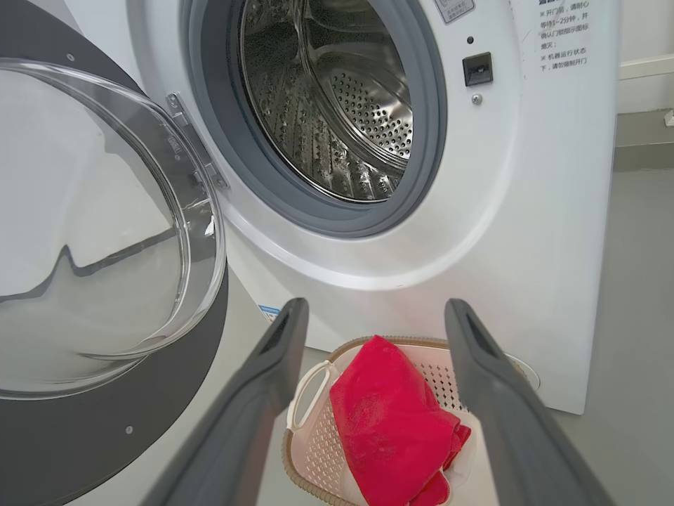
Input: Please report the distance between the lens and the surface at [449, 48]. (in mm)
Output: 269
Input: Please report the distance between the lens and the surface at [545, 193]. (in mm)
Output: 278
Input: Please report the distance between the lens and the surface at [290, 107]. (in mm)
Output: 642
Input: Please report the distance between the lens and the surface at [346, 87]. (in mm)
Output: 661
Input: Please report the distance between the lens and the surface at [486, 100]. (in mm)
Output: 275
